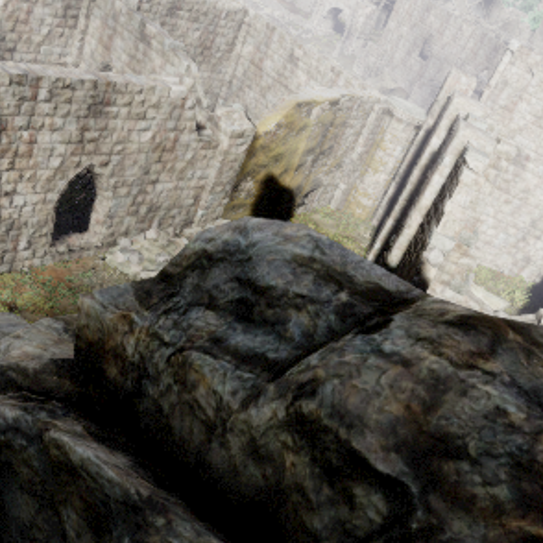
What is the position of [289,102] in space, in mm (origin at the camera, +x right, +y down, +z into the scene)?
(823, -6727, 23944)

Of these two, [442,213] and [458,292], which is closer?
[442,213]

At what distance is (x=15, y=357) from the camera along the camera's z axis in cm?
317

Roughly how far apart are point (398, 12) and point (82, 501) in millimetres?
75900

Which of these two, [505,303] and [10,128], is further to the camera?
[505,303]

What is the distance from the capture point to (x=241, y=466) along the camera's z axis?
214 centimetres

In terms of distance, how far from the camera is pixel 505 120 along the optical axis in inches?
1279

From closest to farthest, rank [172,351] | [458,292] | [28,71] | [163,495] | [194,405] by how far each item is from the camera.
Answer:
[163,495] < [194,405] < [172,351] < [28,71] < [458,292]

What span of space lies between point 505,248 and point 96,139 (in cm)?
2153

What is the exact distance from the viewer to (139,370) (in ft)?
8.68

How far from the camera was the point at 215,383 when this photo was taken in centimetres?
229

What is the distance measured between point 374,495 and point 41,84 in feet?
55.4

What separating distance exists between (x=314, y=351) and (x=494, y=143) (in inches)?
761

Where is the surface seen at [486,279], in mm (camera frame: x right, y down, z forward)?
(11345, 452, 29896)

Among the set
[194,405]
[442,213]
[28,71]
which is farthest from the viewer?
[442,213]

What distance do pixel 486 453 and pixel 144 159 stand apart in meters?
19.9

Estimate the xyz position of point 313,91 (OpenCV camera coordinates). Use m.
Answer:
(1.89, -7.64, 25.40)

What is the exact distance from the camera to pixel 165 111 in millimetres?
19821

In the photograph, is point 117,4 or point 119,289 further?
point 117,4

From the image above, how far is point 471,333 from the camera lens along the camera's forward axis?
1.97 m

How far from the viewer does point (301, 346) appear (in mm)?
2250

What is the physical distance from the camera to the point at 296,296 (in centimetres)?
236

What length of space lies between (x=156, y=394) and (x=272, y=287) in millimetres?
680
